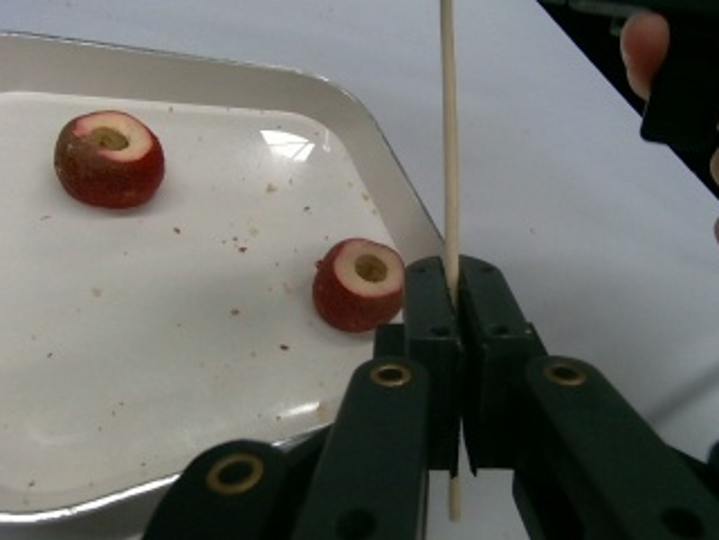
pixel column 706, row 259-the white plate seen at column 201, row 70 closer to camera:
white plate seen at column 201, row 70
pixel column 353, row 124 depth estimate (inches):
8.6
pixel column 668, row 230 depth (from camera) (inches):
12.1
